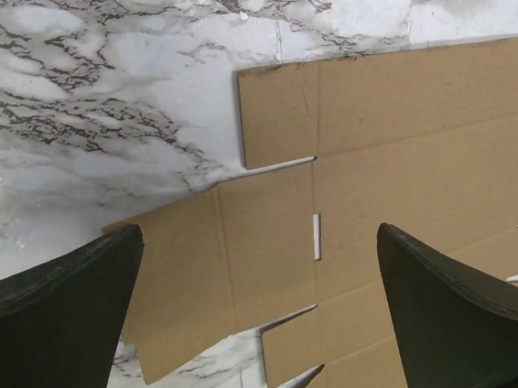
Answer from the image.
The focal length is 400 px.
Looking through the camera, the cardboard at pixel x=455, y=138 is about 24.2 centimeters away.
The side of the gripper that the cardboard at pixel x=455, y=138 is on is the right.
